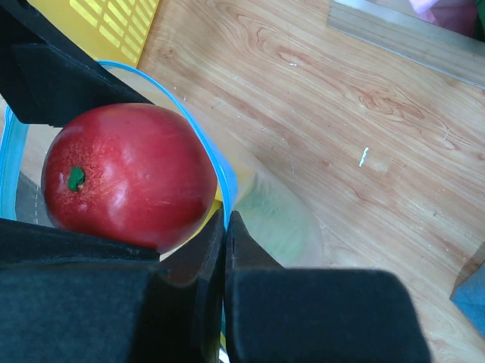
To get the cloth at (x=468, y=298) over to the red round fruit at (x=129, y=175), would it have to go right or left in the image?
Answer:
left
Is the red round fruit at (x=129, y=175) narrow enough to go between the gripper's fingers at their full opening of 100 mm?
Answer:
yes
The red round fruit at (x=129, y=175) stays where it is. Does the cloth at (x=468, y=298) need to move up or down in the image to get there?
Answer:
up
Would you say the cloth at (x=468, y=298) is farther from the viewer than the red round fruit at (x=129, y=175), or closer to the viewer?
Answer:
farther
